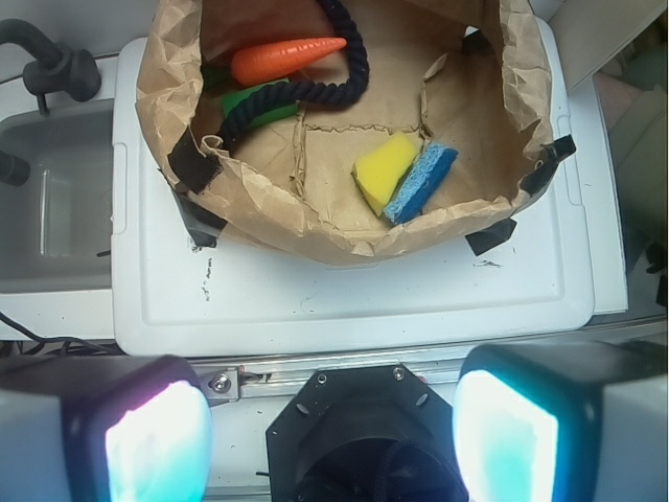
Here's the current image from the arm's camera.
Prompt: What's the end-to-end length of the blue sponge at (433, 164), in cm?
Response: ~6.7 cm.

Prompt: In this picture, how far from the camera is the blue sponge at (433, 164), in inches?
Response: ~10.2 in.

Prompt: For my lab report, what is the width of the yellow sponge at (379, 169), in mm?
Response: ~36 mm.

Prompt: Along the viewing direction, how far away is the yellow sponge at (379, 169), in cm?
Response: ~27.5 cm.

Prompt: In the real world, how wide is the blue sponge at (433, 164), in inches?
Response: ~0.9 in.

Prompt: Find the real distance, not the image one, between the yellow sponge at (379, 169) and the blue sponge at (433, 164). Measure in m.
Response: ~0.041 m.

